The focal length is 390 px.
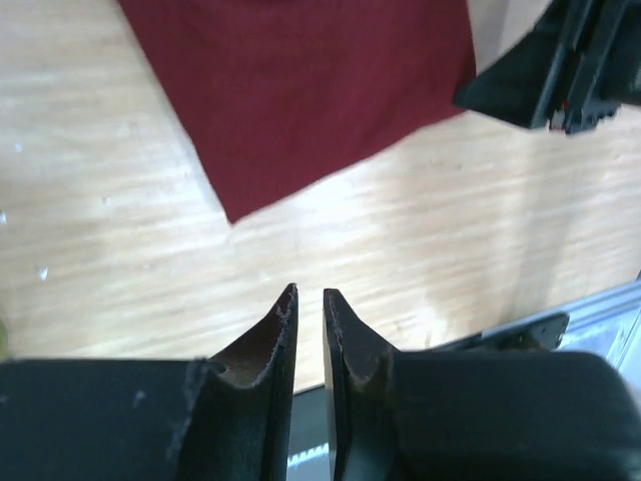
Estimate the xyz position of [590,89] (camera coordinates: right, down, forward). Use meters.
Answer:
(0.161, -0.092, 0.233)

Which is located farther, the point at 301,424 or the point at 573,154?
the point at 301,424

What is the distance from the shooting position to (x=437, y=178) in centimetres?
38.2

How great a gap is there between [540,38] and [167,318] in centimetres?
35.5

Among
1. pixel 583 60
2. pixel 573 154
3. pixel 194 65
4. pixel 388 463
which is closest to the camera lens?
pixel 388 463

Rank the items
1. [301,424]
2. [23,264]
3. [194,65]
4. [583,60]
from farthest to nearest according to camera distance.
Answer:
1. [301,424]
2. [23,264]
3. [194,65]
4. [583,60]

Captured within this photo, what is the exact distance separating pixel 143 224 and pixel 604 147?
496 millimetres

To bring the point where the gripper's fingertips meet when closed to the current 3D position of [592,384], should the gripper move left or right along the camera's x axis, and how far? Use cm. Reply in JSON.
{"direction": "right", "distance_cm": 2.6}

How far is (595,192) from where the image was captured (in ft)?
1.579

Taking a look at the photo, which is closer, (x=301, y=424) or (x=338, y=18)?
(x=338, y=18)

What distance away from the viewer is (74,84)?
0.245 metres

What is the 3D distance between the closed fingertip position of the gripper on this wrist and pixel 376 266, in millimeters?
265

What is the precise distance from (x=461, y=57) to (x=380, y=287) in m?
0.231

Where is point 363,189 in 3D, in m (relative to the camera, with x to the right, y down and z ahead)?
(0.038, -0.048, 0.358)

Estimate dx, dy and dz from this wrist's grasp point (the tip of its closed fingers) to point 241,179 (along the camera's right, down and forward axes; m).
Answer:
(-0.058, -0.067, 0.154)

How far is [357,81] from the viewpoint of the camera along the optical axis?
30.0 cm

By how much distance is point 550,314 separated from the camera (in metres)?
0.578

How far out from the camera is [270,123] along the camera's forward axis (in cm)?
29.1

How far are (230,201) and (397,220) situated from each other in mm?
168

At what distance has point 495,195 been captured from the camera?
422 millimetres

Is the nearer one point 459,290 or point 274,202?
point 274,202

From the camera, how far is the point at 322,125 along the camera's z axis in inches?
12.08

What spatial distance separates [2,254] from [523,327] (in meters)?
0.597

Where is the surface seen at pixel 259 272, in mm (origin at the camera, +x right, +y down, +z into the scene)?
(-56, 27, 361)

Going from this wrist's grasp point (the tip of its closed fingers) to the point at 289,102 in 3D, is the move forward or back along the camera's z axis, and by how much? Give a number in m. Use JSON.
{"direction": "forward", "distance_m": 0.141}

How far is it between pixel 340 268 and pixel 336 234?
1.52 inches

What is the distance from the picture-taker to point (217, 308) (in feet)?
1.189
